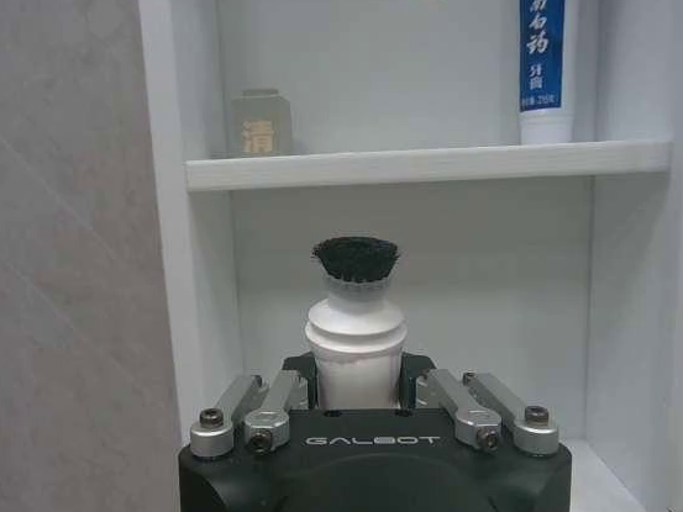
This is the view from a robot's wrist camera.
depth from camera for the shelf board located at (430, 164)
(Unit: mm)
263mm
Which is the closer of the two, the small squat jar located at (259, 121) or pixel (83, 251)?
the small squat jar located at (259, 121)
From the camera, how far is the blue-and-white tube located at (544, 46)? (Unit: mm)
310mm
